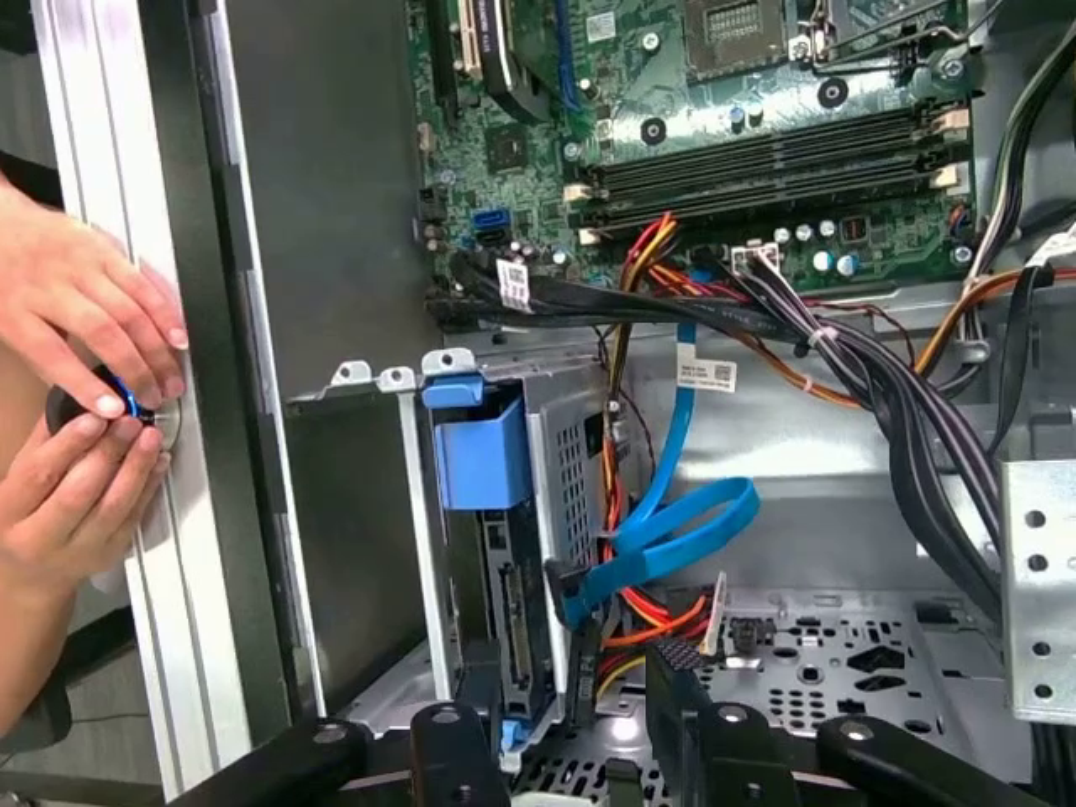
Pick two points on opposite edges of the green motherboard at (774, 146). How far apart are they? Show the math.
Actual size: about 24.1 cm
Edge pixels: (419, 146), (970, 146)
Apparent size = 970 - 419 = 551 px
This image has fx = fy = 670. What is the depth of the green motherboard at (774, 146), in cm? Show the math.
Depth = focal length * actual size / apparent size = 670 * 24.1 / 551 = 29.3 cm
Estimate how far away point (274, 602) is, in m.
0.21
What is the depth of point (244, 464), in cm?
20.4
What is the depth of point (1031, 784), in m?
0.18
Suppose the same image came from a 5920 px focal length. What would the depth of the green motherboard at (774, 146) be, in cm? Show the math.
Depth = focal length * actual size / apparent size = 5920 * 24.1 / 551 = 258.9 cm
